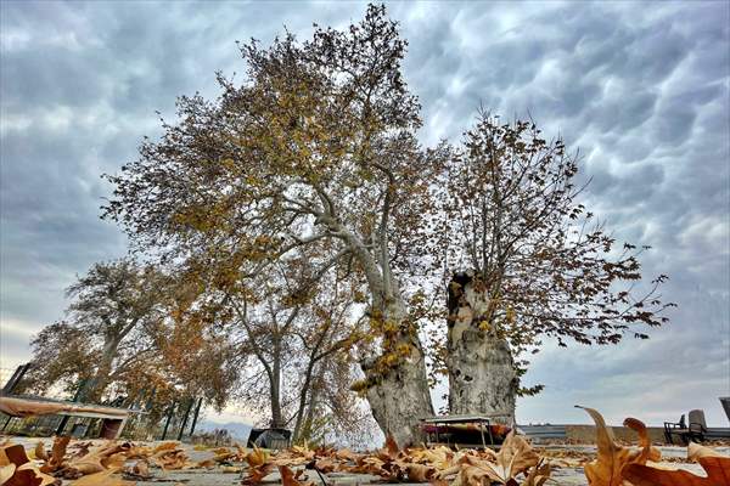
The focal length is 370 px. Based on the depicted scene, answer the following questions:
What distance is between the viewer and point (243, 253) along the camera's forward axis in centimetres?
766

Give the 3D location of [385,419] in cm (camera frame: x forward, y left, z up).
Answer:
(690, -38, -333)

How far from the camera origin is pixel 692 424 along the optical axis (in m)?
12.2

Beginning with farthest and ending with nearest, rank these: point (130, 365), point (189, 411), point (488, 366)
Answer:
point (130, 365)
point (189, 411)
point (488, 366)

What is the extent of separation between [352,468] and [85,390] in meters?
20.3

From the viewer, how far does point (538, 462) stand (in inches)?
43.4

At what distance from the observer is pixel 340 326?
17.3 m

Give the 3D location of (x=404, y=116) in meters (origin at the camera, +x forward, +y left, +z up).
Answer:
(9.83, -1.06, 3.41)

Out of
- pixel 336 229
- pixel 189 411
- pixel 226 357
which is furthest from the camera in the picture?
pixel 226 357

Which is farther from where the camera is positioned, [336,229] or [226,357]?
[226,357]

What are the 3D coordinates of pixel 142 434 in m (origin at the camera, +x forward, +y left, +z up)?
(13.49, 8.18, -7.06)

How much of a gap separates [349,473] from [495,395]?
5.60 metres

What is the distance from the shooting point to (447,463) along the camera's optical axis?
1.63m

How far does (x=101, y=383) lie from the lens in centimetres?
1912

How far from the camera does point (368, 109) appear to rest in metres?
9.32

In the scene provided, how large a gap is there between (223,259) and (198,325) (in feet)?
4.84

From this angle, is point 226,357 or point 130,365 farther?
point 130,365

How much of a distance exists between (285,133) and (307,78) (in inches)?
74.5

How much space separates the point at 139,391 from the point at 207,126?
16.5m

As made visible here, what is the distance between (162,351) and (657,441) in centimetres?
2370

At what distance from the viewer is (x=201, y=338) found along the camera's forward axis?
17250 millimetres

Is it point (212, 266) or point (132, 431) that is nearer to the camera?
point (212, 266)

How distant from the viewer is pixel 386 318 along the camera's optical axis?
7875mm
